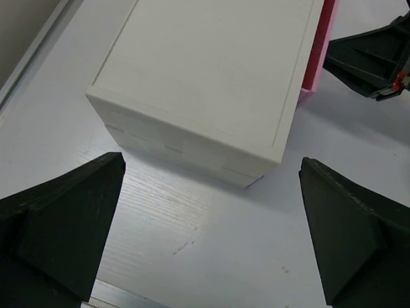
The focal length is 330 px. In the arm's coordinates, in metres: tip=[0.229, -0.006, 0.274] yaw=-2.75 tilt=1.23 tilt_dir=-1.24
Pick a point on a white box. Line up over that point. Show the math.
White box: pixel (206, 39)
Spot straight below the gripper: (186, 213)
Error right in the picture ≈ 0.006 m
Error up in the picture ≈ 0.136 m
Picture right, in the arm's axes = (cos(yaw), sin(yaw)) = (cos(-2.75), sin(-2.75)) = (-0.924, -0.382)
Picture up, in the arm's axes = (-sin(yaw), cos(yaw)) = (0.382, -0.924)
Move = error right * picture right + error up * picture up = 0.006 * (-0.924, -0.382) + 0.136 * (0.382, -0.924) = (0.046, -0.128) m
Target = tip + move = (0.229, -0.006) + (0.046, -0.128) = (0.275, -0.134) m
Distance to move = sqrt(0.046^2 + (-0.128)^2) = 0.136 m
Already lined up (within 0.02 m)? 0.136 >= 0.02, so no
